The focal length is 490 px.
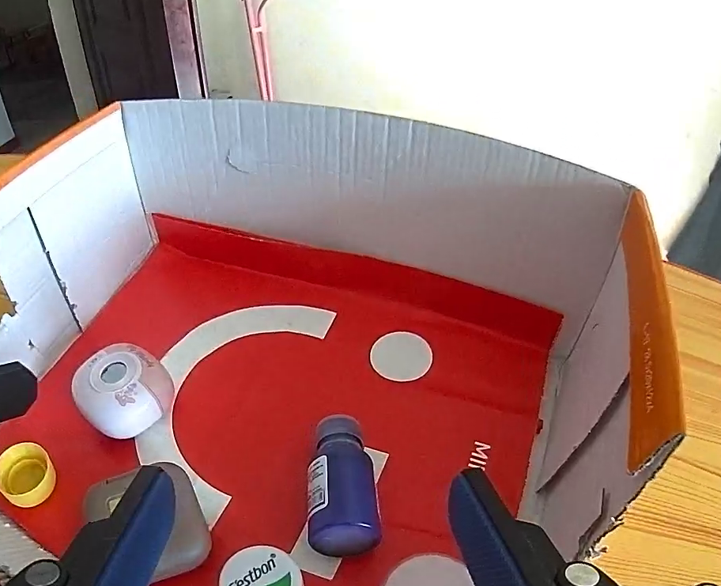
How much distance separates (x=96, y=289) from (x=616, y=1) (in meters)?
1.058

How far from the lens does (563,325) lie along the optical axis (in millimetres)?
223

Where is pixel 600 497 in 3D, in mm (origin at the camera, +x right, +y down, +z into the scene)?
(73, 58, 123)

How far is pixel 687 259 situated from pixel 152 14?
129.4 centimetres

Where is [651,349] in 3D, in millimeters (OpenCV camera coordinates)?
(80, 13, 116)

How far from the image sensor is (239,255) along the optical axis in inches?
10.69

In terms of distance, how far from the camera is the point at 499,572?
0.077 m

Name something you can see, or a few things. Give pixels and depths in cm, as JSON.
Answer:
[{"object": "open cardboard box", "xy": [392, 178], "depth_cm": 21.7}, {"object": "yellow cap", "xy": [22, 472], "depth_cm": 16.5}, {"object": "grey case", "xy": [186, 518], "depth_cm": 15.3}]

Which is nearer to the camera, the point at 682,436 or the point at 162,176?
the point at 682,436

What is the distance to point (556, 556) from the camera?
0.076m

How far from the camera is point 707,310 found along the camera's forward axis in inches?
11.10

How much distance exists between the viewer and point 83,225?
0.228 m

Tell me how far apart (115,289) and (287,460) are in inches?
6.07

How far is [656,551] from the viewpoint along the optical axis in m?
0.166

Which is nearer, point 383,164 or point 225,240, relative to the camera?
point 383,164

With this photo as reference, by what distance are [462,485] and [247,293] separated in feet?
0.618

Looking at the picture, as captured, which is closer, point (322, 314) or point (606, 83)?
point (322, 314)

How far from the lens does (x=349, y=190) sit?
0.752ft
